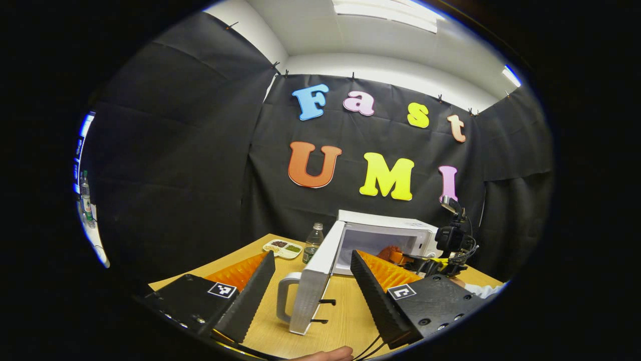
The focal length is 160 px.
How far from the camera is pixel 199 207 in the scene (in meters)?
0.613

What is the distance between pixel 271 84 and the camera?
3.087 ft

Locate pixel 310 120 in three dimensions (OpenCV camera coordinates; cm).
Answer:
(-5.5, -45.1, 95.3)

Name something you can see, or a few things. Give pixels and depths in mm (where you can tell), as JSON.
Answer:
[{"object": "door", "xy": [313, 281], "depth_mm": 149}, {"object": "small divided dish", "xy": [283, 246], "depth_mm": 607}, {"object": "microwave", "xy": [385, 233]}, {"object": "bottle", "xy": [313, 240], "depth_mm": 454}]

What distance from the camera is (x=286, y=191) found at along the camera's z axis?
0.883 m

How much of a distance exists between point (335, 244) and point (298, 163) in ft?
2.345

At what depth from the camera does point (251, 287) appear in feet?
0.257

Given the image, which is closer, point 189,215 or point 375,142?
point 189,215

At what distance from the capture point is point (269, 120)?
916mm

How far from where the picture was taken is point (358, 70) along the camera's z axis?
1010 millimetres

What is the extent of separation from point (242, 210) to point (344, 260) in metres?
0.661

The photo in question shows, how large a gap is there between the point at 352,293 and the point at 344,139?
0.885 m

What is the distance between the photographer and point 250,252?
19.86 inches

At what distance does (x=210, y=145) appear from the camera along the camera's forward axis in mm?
639

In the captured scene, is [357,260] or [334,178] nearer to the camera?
[357,260]

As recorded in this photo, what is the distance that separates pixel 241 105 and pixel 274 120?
0.249 metres

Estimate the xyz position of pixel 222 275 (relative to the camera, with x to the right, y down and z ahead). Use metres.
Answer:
(-0.070, 0.076, 0.083)

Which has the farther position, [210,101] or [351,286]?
[210,101]
